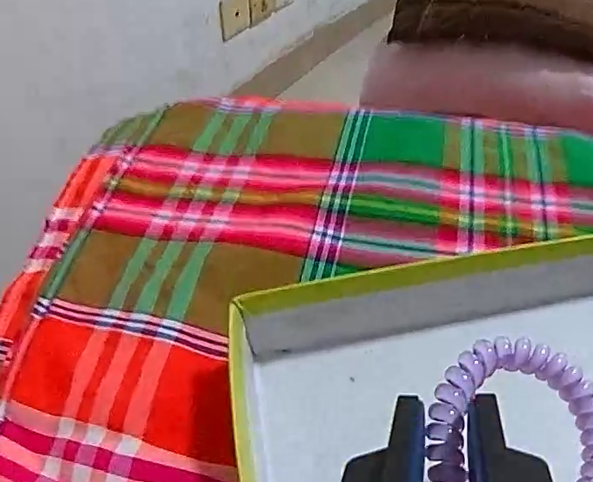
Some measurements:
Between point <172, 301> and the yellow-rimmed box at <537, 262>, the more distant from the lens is point <172, 301>.
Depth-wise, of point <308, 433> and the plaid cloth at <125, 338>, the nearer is point <308, 433>.
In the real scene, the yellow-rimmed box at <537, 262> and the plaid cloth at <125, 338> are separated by 16.8cm, point to point.
